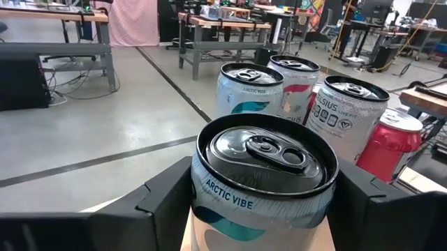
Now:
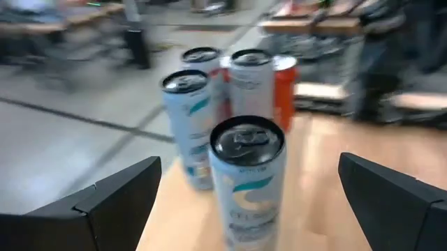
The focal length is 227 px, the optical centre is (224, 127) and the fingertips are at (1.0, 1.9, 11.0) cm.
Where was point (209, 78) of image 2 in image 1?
[280, 82]
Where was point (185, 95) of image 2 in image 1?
[239, 84]
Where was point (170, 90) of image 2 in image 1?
[228, 74]
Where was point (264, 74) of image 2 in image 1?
[361, 116]
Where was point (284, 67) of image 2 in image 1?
[401, 127]
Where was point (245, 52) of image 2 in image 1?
[349, 81]
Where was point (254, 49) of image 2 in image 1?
[365, 83]
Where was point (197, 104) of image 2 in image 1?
[249, 103]
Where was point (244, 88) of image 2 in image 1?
[323, 121]
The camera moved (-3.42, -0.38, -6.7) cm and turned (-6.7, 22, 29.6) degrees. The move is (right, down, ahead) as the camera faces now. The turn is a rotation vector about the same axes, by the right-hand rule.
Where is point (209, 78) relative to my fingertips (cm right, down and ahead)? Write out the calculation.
Same point in image 1: (280, 82)
Lens distortion: small
Corrected for the turn = (280, 82) rotated by (6.7, -22, -29.6) degrees = (158, 54)
Disparity in x = 158 − 209 = -51 px
Pixels from centre = 158 − 224 = -66 px
Depth = (focal length × move right − pixels from centre × move ahead) ÷ disparity = (227 × (-3.42) − (-66) × (-6.7)) ÷ (-51) = (-776.34 − 442.2) ÷ (-51) = -1218.54 ÷ (-51) = 23.9 cm
Right of the camera = (x − centre x) × depth ÷ focal length = (209 − 224) × 23.9 ÷ 227 = -1.6 cm
Down from the camera = (y − centre y) × depth ÷ focal length = (78 − 127) × 23.9 ÷ 227 = -5.2 cm
Offset = (right, down, depth) − fingertips = (-1.6, -5.2, 23.9) − (1.0, 1.9, 11.0) = (-2.6, -7.1, 12.9) cm
Between the fingers? no
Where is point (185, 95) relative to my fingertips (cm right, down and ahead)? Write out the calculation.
Same point in image 1: (239, 84)
Lens distortion: small
Corrected for the turn = (239, 84) rotated by (6.7, -22, -29.6) degrees = (119, 74)
Disparity in x = 119 − 185 = -66 px
Pixels from centre = 119 − 224 = -105 px
Depth = (focal length × move right − pixels from centre × move ahead) ÷ disparity = (227 × (-3.42) − (-105) × (-6.7)) ÷ (-66) = (-776.34 − 703.5) ÷ (-66) = -1479.84 ÷ (-66) = 22.4 cm
Right of the camera = (x − centre x) × depth ÷ focal length = (185 − 224) × 22.4 ÷ 227 = -3.8 cm
Down from the camera = (y − centre y) × depth ÷ focal length = (95 − 127) × 22.4 ÷ 227 = -3.2 cm
Offset = (right, down, depth) − fingertips = (-3.8, -3.2, 22.4) − (1.0, 1.9, 11.0) = (-4.8, -5.1, 11.4) cm
Between the fingers? no
